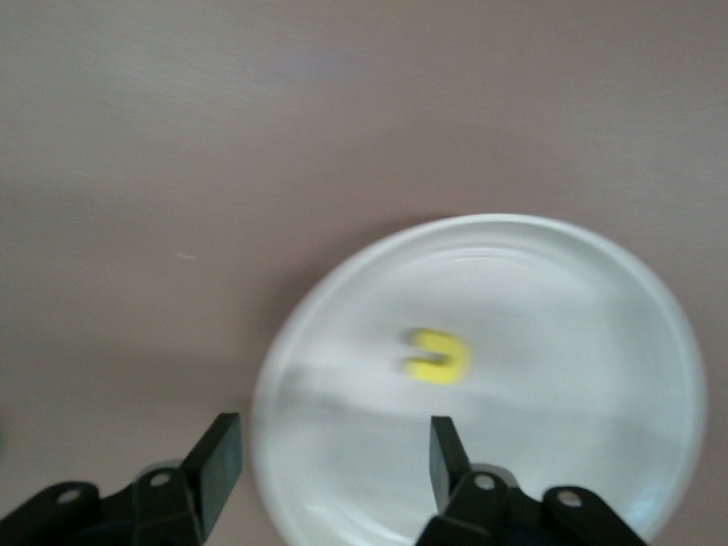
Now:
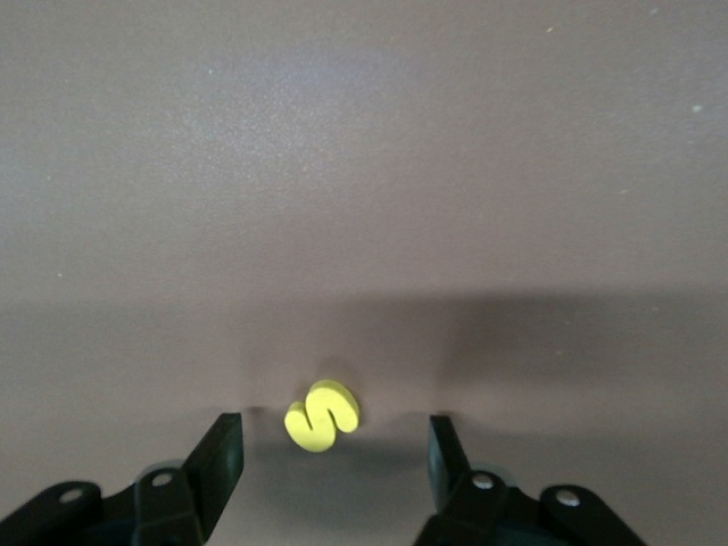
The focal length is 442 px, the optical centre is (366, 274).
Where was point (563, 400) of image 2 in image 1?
[78, 432]
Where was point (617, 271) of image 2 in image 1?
[123, 352]
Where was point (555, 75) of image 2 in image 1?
[91, 208]
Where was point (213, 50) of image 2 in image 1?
out of view
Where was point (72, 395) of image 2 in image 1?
out of view
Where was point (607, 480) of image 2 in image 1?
[105, 490]
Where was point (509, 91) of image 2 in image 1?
[56, 211]
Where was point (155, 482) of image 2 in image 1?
on the gripper
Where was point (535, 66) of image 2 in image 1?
[77, 198]
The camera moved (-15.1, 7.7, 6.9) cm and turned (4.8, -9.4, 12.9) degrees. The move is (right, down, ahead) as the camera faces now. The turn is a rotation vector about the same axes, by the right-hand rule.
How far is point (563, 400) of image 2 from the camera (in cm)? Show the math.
Same point in image 1: (78, 432)
Lens distortion: small
Without the rotation = (78, 432) rotated by (-4.8, 9.4, -12.9) degrees = (206, 511)
Disparity in x = 206 − 563 = -357 px
Pixels from centre = 206 − 366 = -160 px
Depth = (focal length × move right − pixels from centre × move ahead) / disparity = (442 × (-15.1) − (-160) × 6.9) / (-357) = (-6674.2 − (-1104)) / (-357) = -5570.2 / (-357) = 15.6 cm
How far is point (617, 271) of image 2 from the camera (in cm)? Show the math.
Same point in image 1: (123, 352)
Lens distortion: small
Without the rotation = (123, 352) rotated by (-4.8, 9.4, -12.9) degrees = (231, 426)
Disparity in x = 231 − 617 = -386 px
Pixels from centre = 231 − 366 = -135 px
Depth = (focal length × move right − pixels from centre × move ahead) / disparity = (442 × (-15.1) − (-135) × 6.9) / (-386) = (-6674.2 − (-931.5)) / (-386) = -5742.7 / (-386) = 14.9 cm
